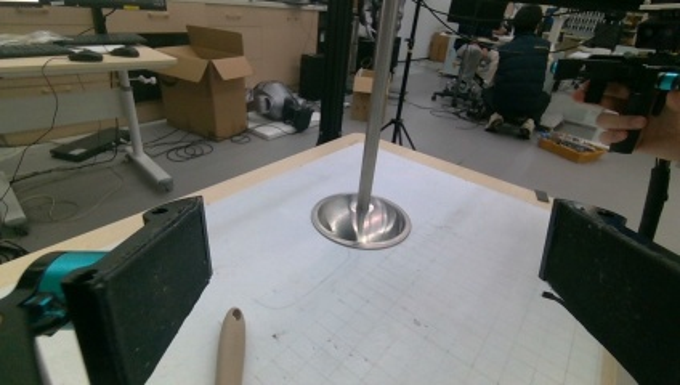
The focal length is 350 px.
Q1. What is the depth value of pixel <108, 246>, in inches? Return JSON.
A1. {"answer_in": 16.7}

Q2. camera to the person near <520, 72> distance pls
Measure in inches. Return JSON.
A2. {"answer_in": 111.9}

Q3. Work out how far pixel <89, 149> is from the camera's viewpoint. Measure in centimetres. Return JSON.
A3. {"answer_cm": 194.0}

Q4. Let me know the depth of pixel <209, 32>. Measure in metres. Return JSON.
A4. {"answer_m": 2.300}

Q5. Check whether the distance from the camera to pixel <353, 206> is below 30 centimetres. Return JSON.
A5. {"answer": false}

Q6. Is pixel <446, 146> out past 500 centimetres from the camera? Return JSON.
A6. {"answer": false}

